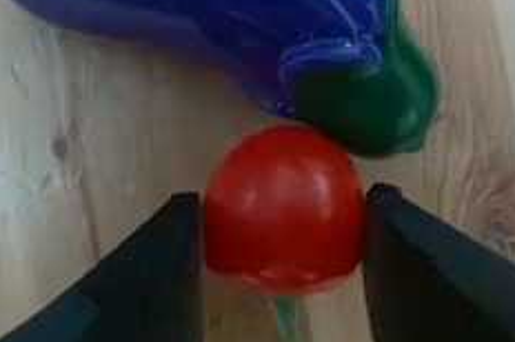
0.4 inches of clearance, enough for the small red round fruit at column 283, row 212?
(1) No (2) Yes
(1) No
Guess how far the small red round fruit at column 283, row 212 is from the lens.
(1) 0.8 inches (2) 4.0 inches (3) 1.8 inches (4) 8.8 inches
(2) 4.0 inches
